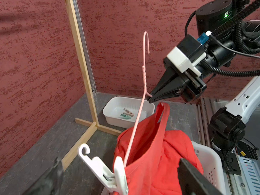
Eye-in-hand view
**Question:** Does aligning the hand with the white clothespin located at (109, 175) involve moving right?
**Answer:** No

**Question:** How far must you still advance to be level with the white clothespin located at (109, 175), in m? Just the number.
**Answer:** 0.024

